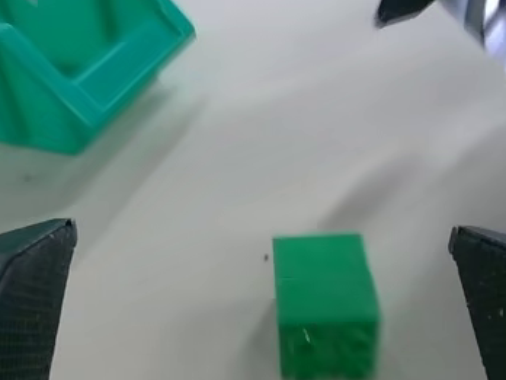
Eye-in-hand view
the green block near (326, 289) longest dimension (inches)	1.9
width (the green block near (326, 289)) (inches)	1.2
range to the green block near (326, 289) (inches)	7.2
